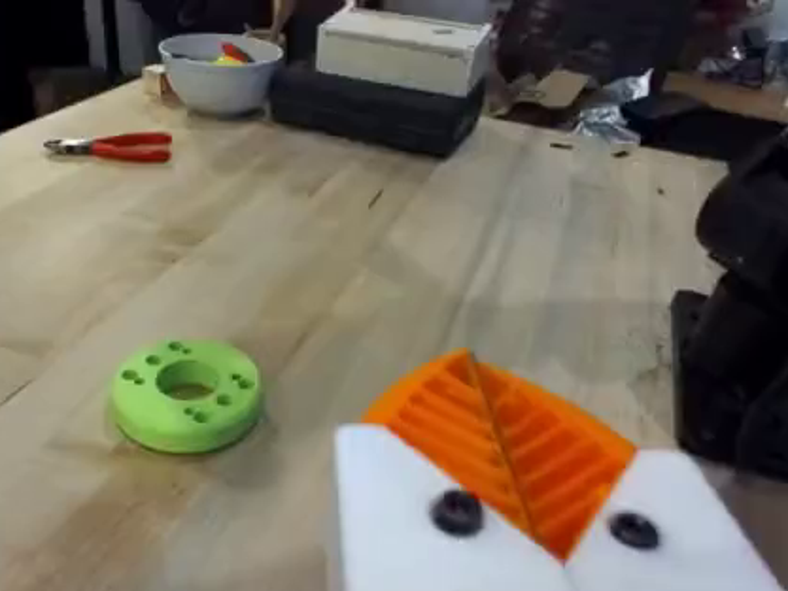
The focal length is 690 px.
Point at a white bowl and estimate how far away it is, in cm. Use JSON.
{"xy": [218, 70], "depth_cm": 79.5}
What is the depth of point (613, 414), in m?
0.443
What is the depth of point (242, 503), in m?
0.364
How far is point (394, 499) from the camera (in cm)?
11.4
